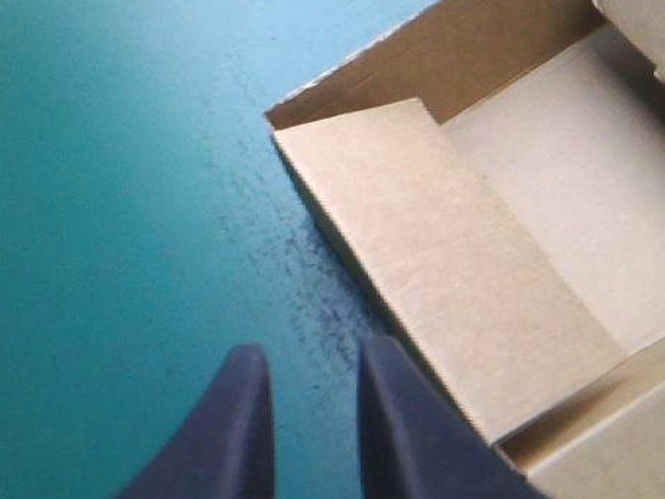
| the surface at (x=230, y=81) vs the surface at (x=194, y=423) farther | the surface at (x=230, y=81) |
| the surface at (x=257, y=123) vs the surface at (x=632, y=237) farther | the surface at (x=257, y=123) |
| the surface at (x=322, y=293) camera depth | 435 mm |
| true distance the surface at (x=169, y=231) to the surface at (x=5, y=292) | 118 mm |
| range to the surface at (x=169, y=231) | 468 mm |
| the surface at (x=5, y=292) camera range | 474 mm |
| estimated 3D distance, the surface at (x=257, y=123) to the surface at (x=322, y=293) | 133 mm |
